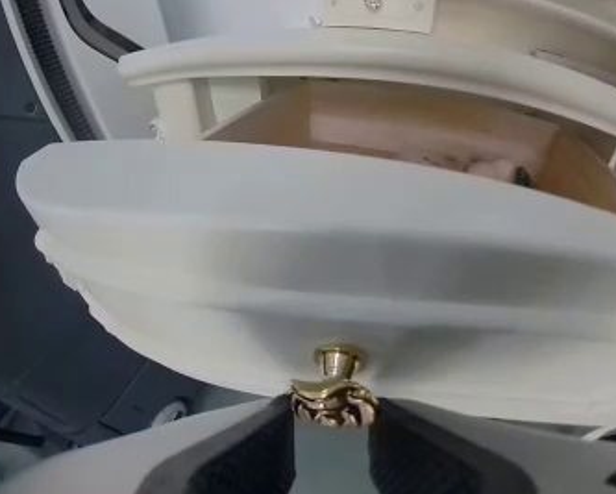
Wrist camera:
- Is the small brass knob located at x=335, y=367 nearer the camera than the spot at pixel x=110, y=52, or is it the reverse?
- the small brass knob located at x=335, y=367
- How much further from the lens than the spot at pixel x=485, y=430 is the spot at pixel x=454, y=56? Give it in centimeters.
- 9.1 cm
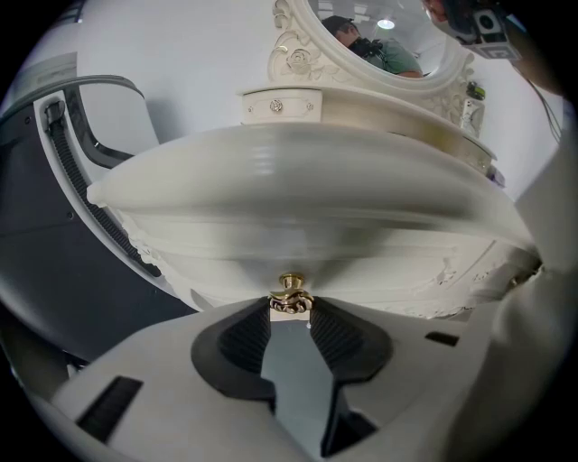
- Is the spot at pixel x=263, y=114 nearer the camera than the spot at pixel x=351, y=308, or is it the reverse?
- the spot at pixel x=351, y=308
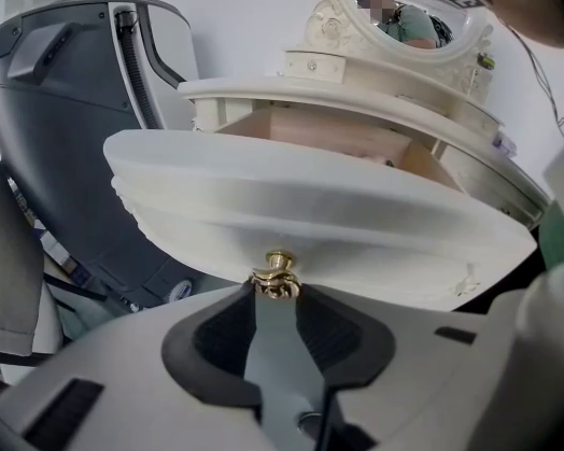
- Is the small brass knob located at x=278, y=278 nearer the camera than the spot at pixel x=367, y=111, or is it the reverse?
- the small brass knob located at x=278, y=278
